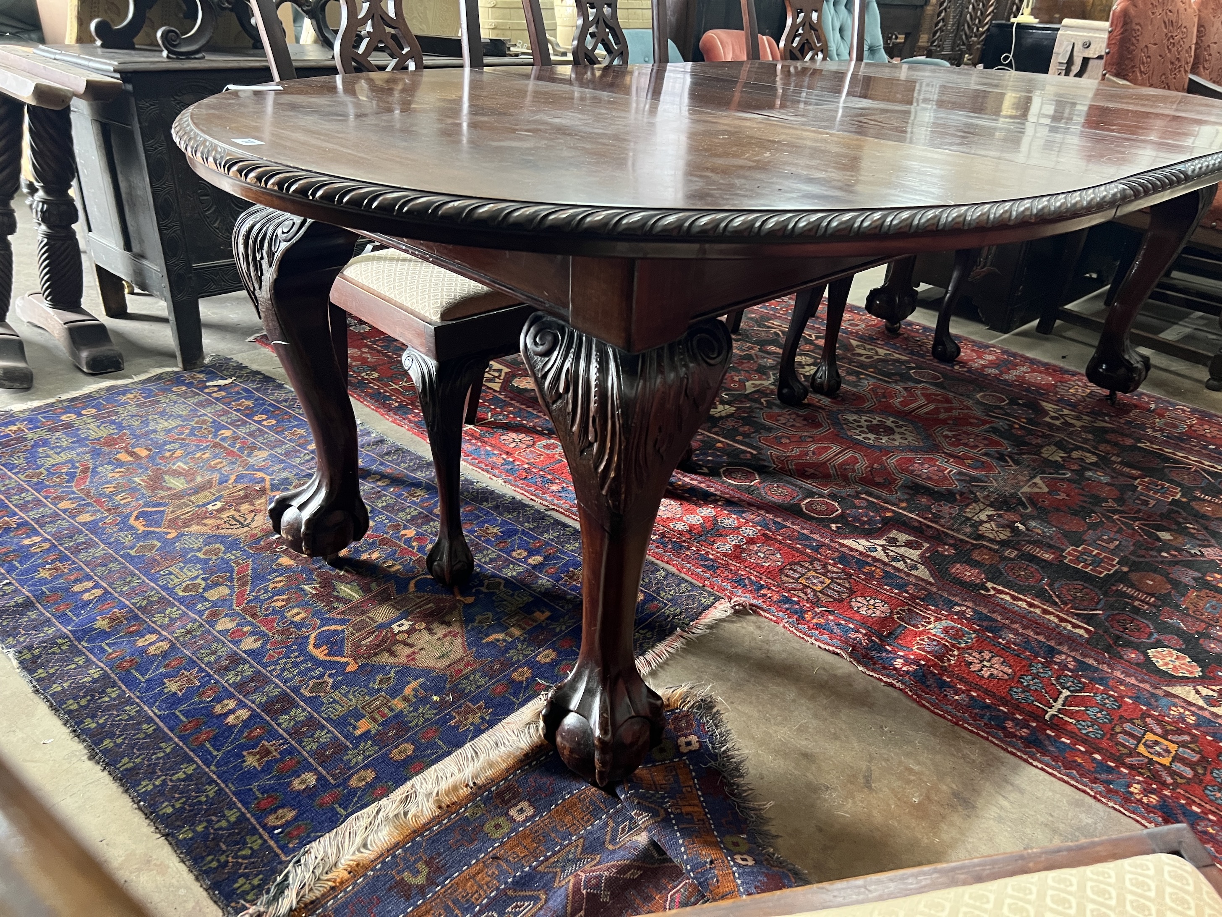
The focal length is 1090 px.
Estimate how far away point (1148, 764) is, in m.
1.473
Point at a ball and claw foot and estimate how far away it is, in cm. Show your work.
Position in the image: (603, 724)
Endpoints: (543, 719), (661, 729)
Apparent span = √((661 - 543)² + (729 - 719)²) = 118 px
True span ≈ 14.8 cm
Distance from the camera = focal length × true span / apparent span = 1090 × 14.8 / 118 = 136.7 cm
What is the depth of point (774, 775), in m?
1.423
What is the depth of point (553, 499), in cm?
199.0
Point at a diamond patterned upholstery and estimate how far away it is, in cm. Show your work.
Position in the image: (423, 286)
Endpoints: (345, 268), (516, 303)
Apparent span = √((516 - 345)² + (303 - 268)²) = 175 px
True span ≈ 25.4 cm
Distance from the camera = focal length × true span / apparent span = 1090 × 25.4 / 175 = 158.2 cm
